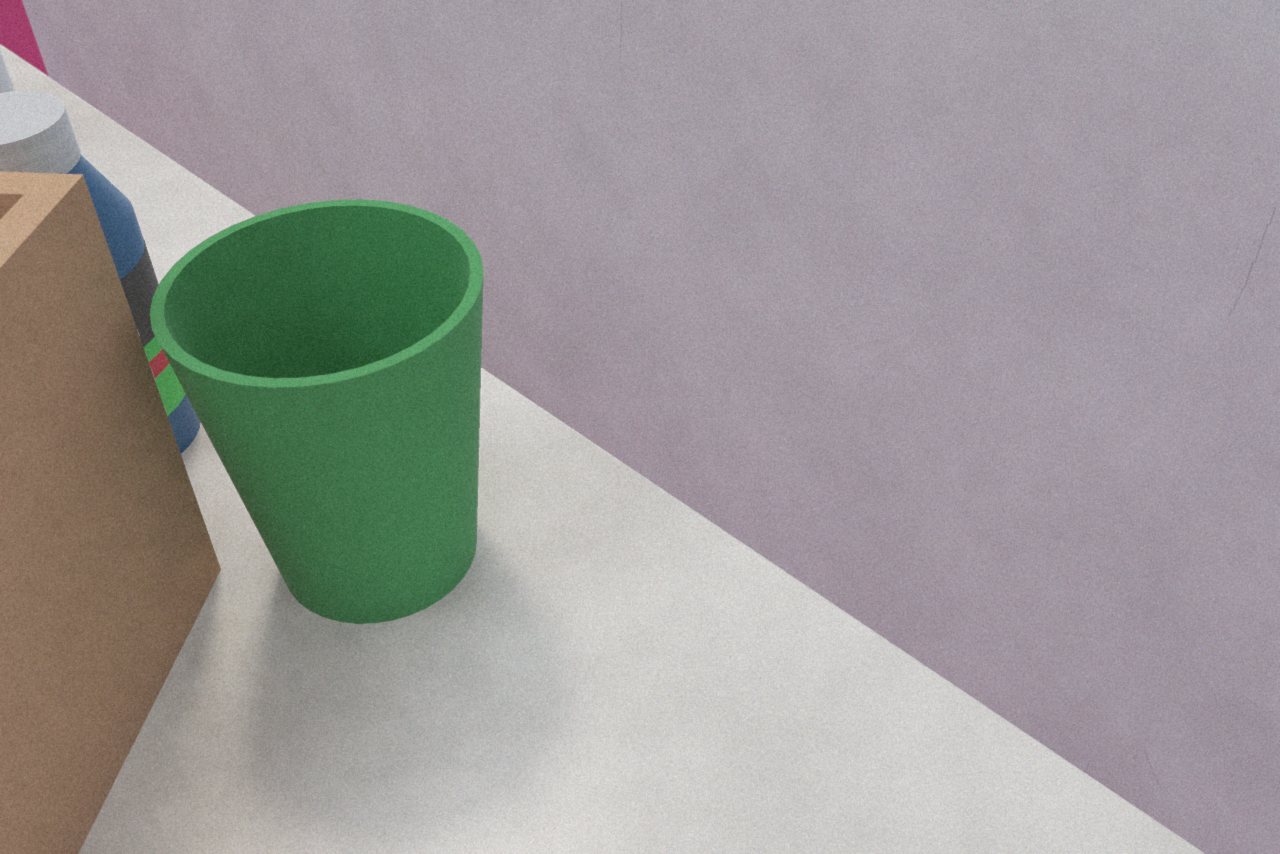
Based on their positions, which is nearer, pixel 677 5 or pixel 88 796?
pixel 88 796

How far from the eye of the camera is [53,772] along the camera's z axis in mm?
272

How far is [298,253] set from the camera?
325 millimetres

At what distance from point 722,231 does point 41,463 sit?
17.02 inches

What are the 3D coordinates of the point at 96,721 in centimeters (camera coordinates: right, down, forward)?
(-12.1, 6.6, 28.8)

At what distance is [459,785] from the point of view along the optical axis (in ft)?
0.964

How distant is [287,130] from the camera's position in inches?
37.49

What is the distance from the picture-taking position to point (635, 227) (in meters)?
0.698

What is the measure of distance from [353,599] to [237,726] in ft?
0.132

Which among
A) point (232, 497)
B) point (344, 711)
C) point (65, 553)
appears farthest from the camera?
point (232, 497)

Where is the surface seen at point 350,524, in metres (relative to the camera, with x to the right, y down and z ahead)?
(-0.067, 0.023, 0.301)

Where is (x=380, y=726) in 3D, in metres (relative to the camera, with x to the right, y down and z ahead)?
(-0.062, 0.071, 0.307)

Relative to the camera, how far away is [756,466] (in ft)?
2.375

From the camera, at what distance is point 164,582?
0.316 meters

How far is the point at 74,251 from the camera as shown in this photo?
0.879 ft

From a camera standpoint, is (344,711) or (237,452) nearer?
(237,452)

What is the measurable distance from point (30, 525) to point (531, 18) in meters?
0.484

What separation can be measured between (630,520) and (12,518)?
0.524ft

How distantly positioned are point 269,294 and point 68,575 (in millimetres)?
88

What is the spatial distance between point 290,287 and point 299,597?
0.080 m

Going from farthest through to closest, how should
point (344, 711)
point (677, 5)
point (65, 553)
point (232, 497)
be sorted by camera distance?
point (677, 5), point (232, 497), point (344, 711), point (65, 553)

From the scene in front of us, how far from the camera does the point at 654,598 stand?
0.335 metres

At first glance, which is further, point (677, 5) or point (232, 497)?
point (677, 5)
